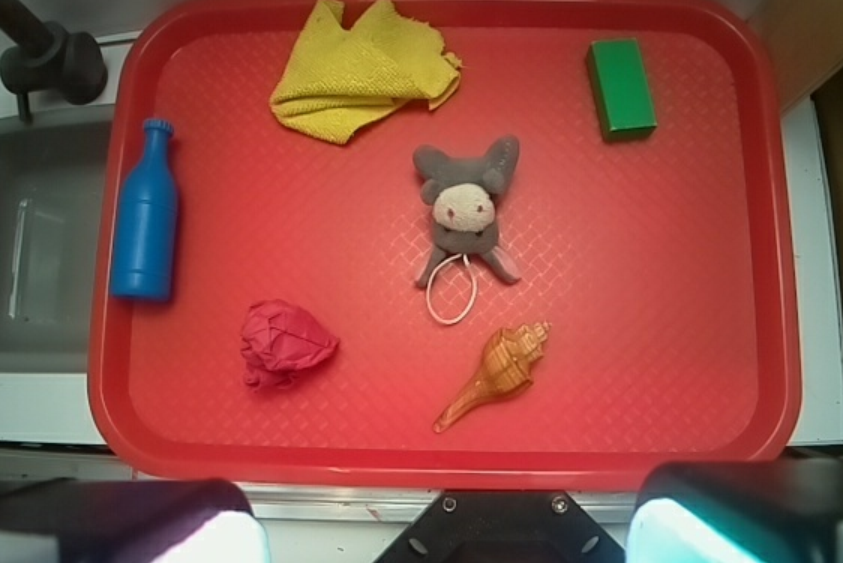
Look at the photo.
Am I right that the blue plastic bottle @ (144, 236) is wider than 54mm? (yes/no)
no
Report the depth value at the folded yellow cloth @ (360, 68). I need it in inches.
11.7in
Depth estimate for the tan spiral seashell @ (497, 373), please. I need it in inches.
10.4in
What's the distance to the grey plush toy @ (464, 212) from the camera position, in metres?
0.265m
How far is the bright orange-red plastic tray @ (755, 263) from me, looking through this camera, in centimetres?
29.2cm
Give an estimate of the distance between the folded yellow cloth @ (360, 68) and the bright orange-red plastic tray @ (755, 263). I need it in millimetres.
269mm
